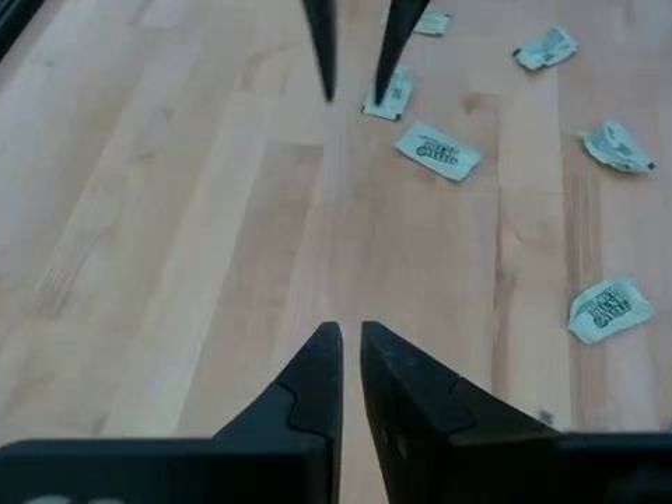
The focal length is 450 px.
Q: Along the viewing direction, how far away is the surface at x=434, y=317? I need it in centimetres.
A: 30.7 centimetres.
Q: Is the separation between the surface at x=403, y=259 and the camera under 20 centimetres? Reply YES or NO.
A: NO.
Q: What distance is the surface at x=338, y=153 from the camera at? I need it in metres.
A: 0.373 metres.
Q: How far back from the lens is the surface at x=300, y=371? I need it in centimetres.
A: 7.7 centimetres.
